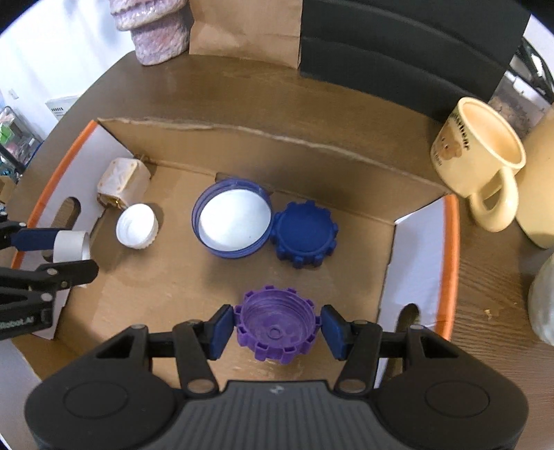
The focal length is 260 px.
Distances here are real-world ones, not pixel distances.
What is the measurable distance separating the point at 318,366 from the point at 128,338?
144mm

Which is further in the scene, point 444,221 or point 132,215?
point 132,215

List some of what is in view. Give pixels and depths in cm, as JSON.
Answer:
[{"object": "purple notched cap", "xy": [276, 325], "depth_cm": 14.5}, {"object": "cream mug", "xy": [481, 162], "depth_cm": 17.6}]

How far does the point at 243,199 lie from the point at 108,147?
6.30 inches

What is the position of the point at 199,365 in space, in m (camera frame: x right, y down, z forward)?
(-0.022, 0.033, 0.065)

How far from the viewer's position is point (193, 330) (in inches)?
3.52

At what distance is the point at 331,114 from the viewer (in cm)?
27.0

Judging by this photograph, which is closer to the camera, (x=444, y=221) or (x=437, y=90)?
(x=444, y=221)

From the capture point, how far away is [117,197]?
0.202 metres

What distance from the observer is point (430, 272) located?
148 mm

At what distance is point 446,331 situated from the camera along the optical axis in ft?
0.387

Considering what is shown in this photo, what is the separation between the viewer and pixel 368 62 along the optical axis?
9.58 inches

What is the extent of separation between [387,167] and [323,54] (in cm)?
22.0

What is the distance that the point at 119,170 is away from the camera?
207 millimetres

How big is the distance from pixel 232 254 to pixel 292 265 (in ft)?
0.158

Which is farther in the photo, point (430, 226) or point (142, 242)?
point (142, 242)

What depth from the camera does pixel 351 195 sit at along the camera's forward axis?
199mm

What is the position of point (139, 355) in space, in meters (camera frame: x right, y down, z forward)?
(-0.043, 0.033, 0.066)
